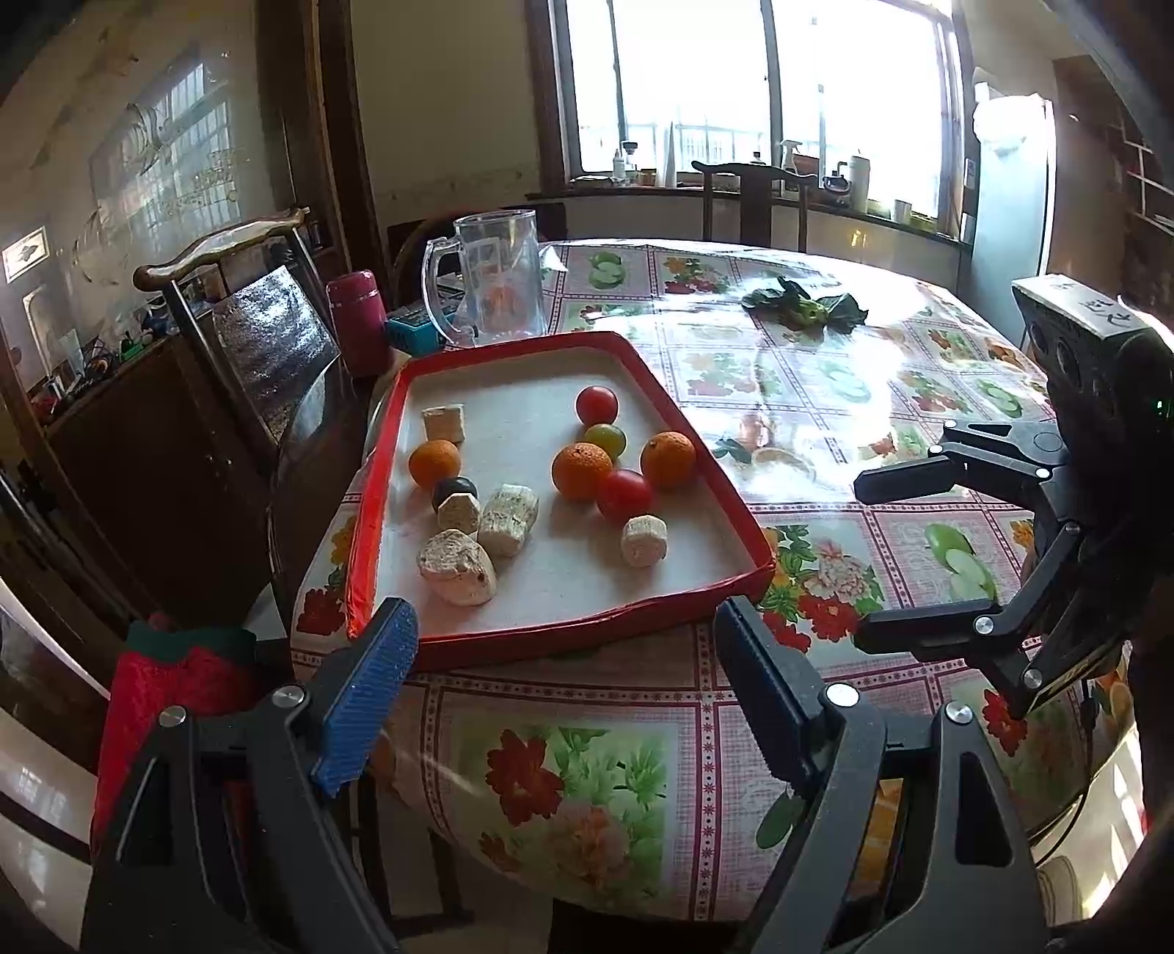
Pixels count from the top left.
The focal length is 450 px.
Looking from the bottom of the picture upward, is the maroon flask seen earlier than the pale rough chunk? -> no
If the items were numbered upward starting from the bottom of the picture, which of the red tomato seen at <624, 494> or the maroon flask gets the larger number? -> the maroon flask
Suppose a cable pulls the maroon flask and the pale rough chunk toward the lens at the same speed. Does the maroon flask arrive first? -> no
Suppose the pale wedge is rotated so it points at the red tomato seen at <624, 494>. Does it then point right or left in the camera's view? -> right
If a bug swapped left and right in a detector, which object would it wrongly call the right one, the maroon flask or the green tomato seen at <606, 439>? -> the maroon flask
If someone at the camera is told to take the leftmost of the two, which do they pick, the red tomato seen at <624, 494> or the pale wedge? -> the pale wedge
